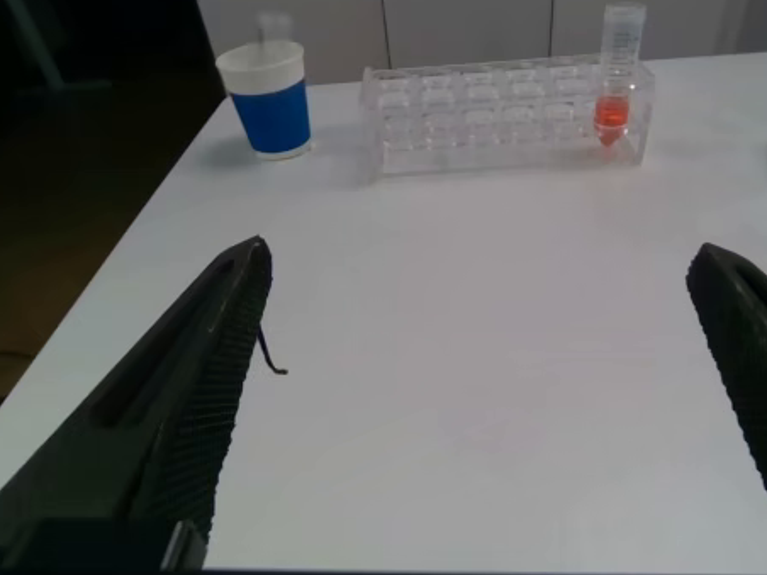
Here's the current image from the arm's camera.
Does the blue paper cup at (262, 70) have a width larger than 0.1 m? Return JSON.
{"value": false}
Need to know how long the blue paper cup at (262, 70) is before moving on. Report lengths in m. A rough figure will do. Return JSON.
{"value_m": 0.11}
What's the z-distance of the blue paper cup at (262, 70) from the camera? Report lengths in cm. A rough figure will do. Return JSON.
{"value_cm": 47}
